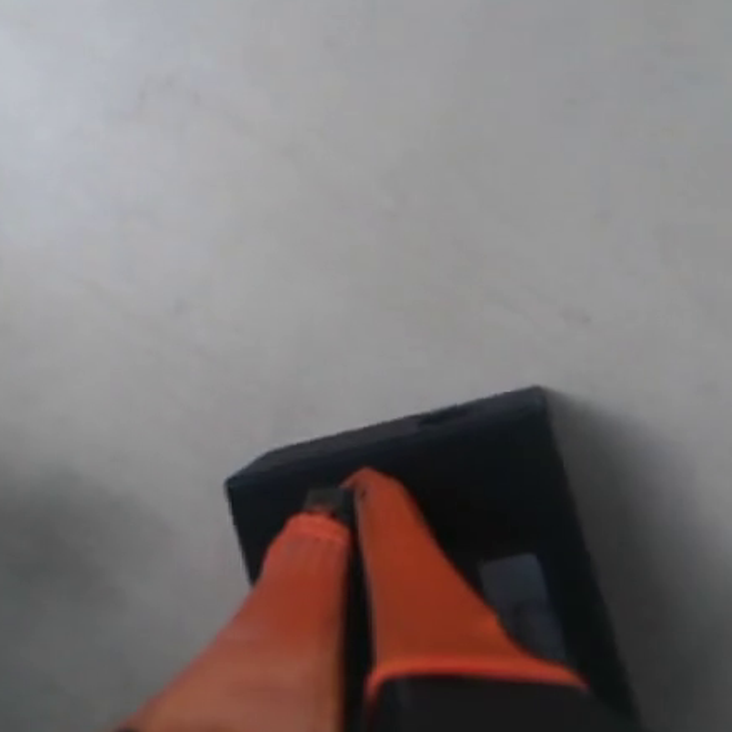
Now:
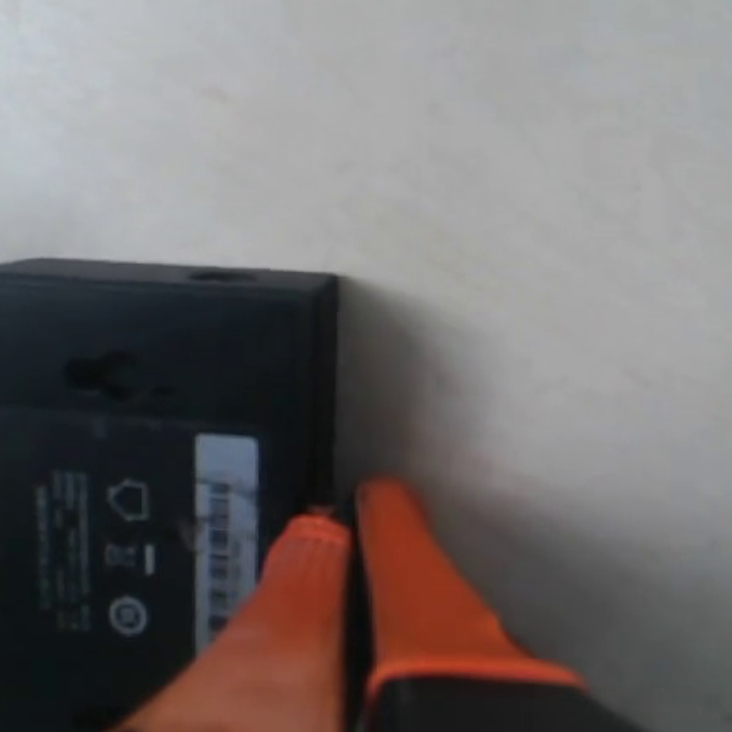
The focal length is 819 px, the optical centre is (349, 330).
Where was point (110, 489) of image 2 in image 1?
hidden
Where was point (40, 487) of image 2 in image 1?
hidden
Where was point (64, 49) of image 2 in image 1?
[397, 238]
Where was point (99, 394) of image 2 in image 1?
hidden
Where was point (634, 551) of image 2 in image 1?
out of view
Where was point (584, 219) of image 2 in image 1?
out of view
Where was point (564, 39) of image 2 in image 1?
out of view
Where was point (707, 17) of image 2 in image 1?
out of view
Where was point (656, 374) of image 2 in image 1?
out of view
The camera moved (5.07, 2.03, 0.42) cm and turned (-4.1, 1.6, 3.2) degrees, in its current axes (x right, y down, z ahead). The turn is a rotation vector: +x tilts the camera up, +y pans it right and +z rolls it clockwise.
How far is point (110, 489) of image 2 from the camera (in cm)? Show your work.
Match in image 1: hidden, so can't triangulate
Depth by eye ≈ 11.3 cm
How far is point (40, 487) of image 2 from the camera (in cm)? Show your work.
Match in image 1: hidden, so can't triangulate
Depth by eye ≈ 11.5 cm
